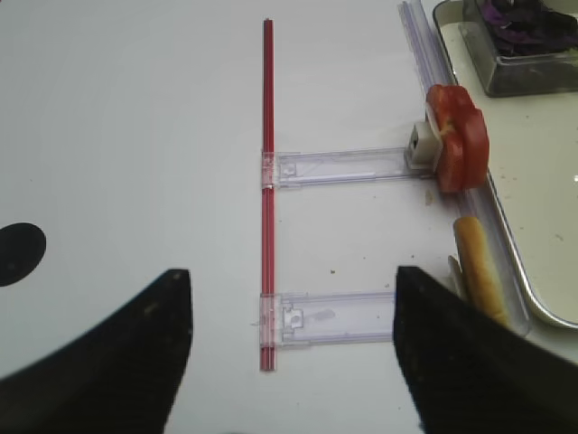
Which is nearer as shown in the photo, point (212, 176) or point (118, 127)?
point (212, 176)

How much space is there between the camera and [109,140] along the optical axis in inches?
17.51

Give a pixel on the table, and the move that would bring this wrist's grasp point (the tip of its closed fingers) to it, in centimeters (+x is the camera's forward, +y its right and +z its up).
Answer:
[136,136], offset (32.4, -15.5, 8.8)

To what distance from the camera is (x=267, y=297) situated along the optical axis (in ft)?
1.124

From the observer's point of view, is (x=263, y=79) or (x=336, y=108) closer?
(x=336, y=108)

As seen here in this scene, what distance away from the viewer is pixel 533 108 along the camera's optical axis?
42.5 centimetres

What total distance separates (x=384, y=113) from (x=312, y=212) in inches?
5.25

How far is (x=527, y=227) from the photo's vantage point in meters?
0.358

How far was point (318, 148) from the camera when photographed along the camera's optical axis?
1.379 feet

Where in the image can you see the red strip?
[268, 237]

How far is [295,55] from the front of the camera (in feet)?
1.627

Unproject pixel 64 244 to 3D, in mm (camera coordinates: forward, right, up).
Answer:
(382, -193, -42)

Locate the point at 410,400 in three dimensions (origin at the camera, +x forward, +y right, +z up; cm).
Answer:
(29.7, 8.0, -13.6)

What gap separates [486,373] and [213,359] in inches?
11.04

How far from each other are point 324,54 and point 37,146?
1.030 ft

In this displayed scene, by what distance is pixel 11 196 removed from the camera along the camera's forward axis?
16.34 inches

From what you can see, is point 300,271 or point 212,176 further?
point 212,176

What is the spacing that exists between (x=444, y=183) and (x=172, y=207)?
0.233 meters

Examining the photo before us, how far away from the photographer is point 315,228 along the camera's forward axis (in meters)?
0.374
